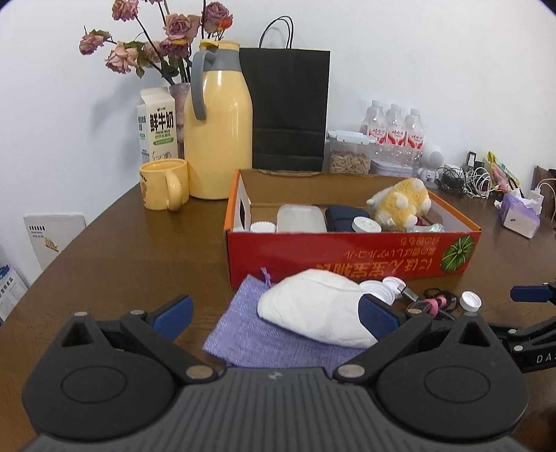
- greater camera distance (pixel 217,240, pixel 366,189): pixel 366,189
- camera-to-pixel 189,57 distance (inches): 17.6
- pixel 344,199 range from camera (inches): 18.7
